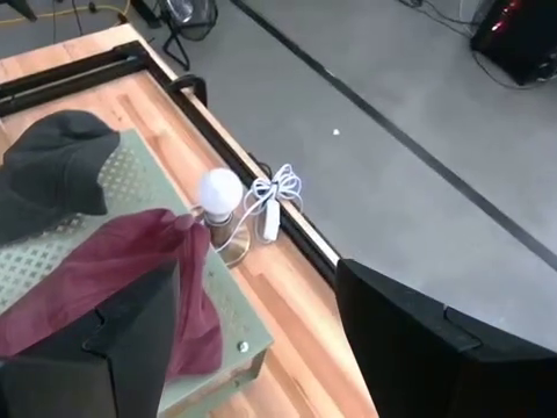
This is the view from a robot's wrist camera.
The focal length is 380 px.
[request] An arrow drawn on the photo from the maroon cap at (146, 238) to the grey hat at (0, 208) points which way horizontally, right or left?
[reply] left
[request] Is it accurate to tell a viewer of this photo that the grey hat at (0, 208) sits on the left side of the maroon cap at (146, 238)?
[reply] yes
